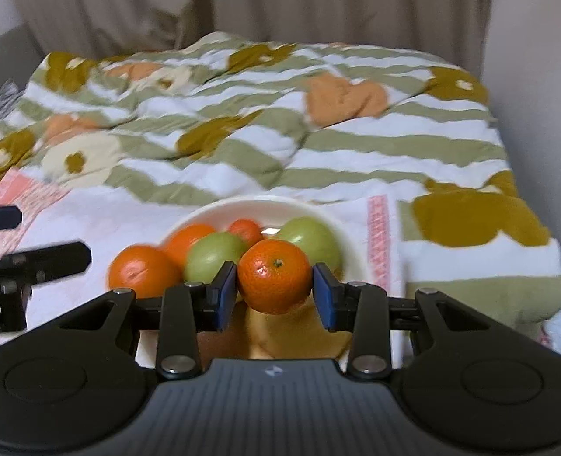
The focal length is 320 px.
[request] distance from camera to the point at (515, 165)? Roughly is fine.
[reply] 31 inches
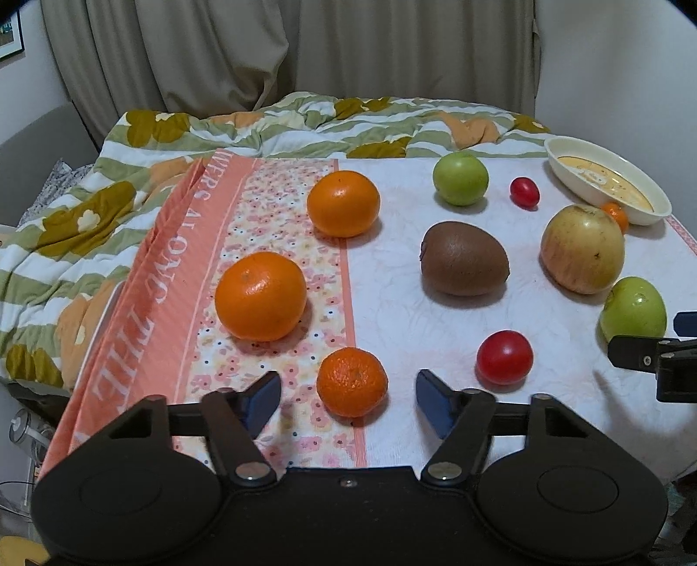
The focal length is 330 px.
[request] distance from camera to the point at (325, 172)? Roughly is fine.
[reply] 14 inches
